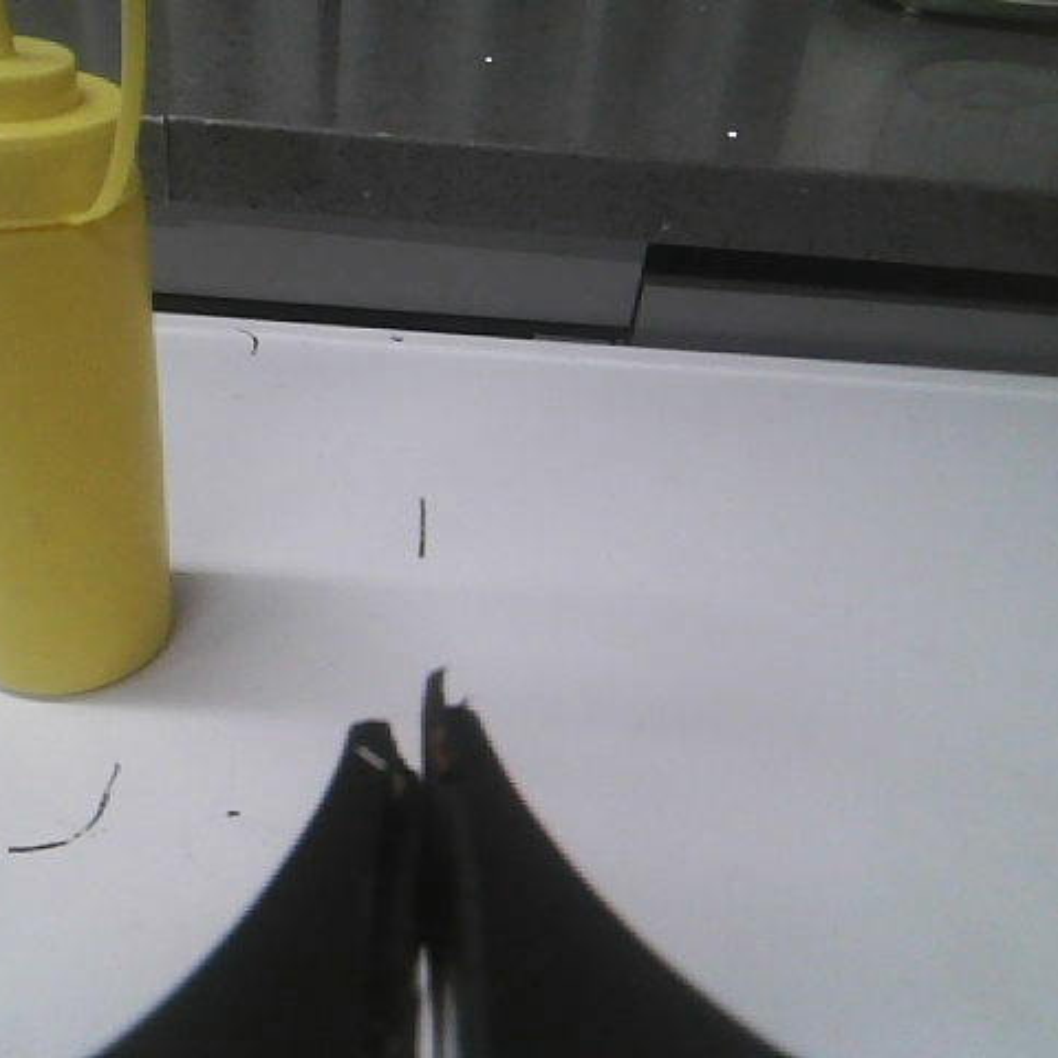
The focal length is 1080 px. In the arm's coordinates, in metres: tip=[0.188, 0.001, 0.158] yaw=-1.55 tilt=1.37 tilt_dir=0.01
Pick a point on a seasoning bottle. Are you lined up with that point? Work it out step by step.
Seasoning bottle: pixel (29, 373)
Where the gripper would land, going straight down: below the picture
Gap right in the picture ≈ -0.090 m
Gap up in the picture ≈ 0.151 m
Picture right, in the arm's axes = (cos(yaw), sin(yaw)) = (cos(-1.55), sin(-1.55)) = (0.021, -1.000)
Picture up, in the arm's axes = (-sin(yaw), cos(yaw)) = (1.000, 0.021)
Move = gap right × picture right + gap up × picture up = -0.090 × (0.021, -1.000) + 0.151 × (1.000, 0.021) = (0.149, 0.093) m
Goal = tip + move = (0.188, 0.001) + (0.149, 0.093) = (0.337, 0.094) m
Length of the move = √(0.149² + 0.093²) = 0.176 m
Lined up (within 0.02 m)? 0.176 ≥ 0.02, so no
